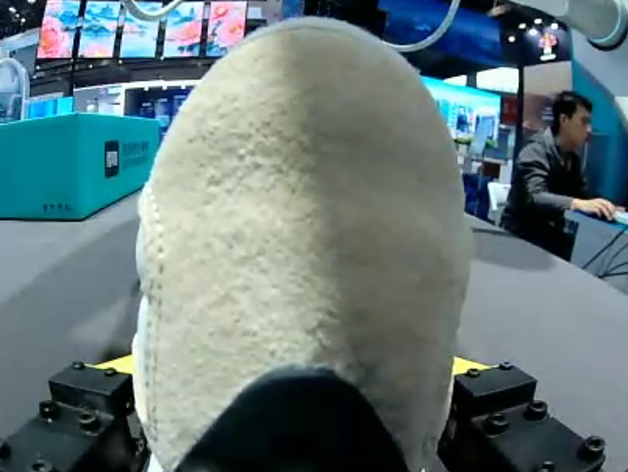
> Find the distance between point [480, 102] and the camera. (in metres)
That's 2.39 metres.
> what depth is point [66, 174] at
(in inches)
Estimated at 13 inches.
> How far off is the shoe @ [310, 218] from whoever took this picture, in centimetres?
Around 5 centimetres.
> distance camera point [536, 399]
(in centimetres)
12 centimetres from the camera.
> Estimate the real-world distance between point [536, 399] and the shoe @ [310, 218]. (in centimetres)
About 16 centimetres apart.
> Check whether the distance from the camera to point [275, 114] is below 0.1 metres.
yes
